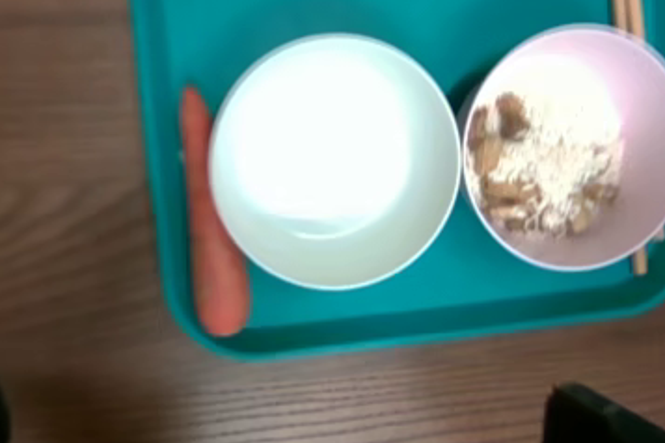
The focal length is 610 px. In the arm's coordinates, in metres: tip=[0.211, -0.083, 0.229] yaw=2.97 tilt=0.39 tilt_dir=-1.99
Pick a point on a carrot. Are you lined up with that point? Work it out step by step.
Carrot: pixel (215, 237)
Going straight down, the gripper lands at: (232, 235)
Offset right in the image ≈ -0.008 m
Offset up in the image ≈ -0.004 m
Image right, in the arm's axes = (cos(yaw), sin(yaw)) = (cos(2.97), sin(2.97)) = (-0.985, 0.171)
Image up, in the arm's axes = (-sin(yaw), cos(yaw)) = (-0.171, -0.985)
Move = offset right × image right + offset up × image up = -0.008 × (-0.985, 0.171) + (-0.004) × (-0.171, -0.985) = (0.009, 0.003) m
Goal = tip + move = (0.211, -0.083) + (0.009, 0.003) = (0.220, -0.080) m
Length of the move = √(0.009² + 0.003²) = 0.009 m
Lined up (within 0.02 m)? 0.009 < 0.02, so yes
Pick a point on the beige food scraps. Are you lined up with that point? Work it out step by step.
Beige food scraps: pixel (541, 162)
Going straight down, the gripper lands at: (232, 235)
Offset right in the image ≈ 0.159 m
Offset up in the image ≈ 0.036 m
Image right, in the arm's axes = (cos(yaw), sin(yaw)) = (cos(2.97), sin(2.97)) = (-0.985, 0.171)
Image up, in the arm's axes = (-sin(yaw), cos(yaw)) = (-0.171, -0.985)
Move = offset right × image right + offset up × image up = 0.159 × (-0.985, 0.171) + 0.036 × (-0.171, -0.985) = (-0.163, -0.008) m
Goal = tip + move = (0.211, -0.083) + (-0.163, -0.008) = (0.048, -0.091) m
Length of the move = √((-0.163)² + (-0.008)²) = 0.163 m
Lined up (within 0.02 m)? 0.163 ≥ 0.02, so no
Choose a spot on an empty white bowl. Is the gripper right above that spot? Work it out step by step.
Empty white bowl: pixel (330, 161)
Going straight down, the gripper lands at: (232, 235)
Offset right in the image ≈ 0.053 m
Offset up in the image ≈ 0.035 m
Image right, in the arm's axes = (cos(yaw), sin(yaw)) = (cos(2.97), sin(2.97)) = (-0.985, 0.171)
Image up, in the arm's axes = (-sin(yaw), cos(yaw)) = (-0.171, -0.985)
Move = offset right × image right + offset up × image up = 0.053 × (-0.985, 0.171) + 0.035 × (-0.171, -0.985) = (-0.058, -0.025) m
Goal = tip + move = (0.211, -0.083) + (-0.058, -0.025) = (0.153, -0.108) m
Length of the move = √((-0.058)² + (-0.025)²) = 0.063 m
Lined up (within 0.02 m)? 0.063 ≥ 0.02, so no
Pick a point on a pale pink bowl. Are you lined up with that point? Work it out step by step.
Pale pink bowl: pixel (649, 92)
Going straight down, the gripper lands at: (232, 235)
Offset right in the image ≈ 0.211 m
Offset up in the image ≈ 0.072 m
Image right, in the arm's axes = (cos(yaw), sin(yaw)) = (cos(2.97), sin(2.97)) = (-0.985, 0.171)
Image up, in the arm's axes = (-sin(yaw), cos(yaw)) = (-0.171, -0.985)
Move = offset right × image right + offset up × image up = 0.211 × (-0.985, 0.171) + 0.072 × (-0.171, -0.985) = (-0.220, -0.035) m
Goal = tip + move = (0.211, -0.083) + (-0.220, -0.035) = (-0.009, -0.118) m
Length of the move = √((-0.220)² + (-0.035)²) = 0.223 m
Lined up (within 0.02 m)? 0.223 ≥ 0.02, so no
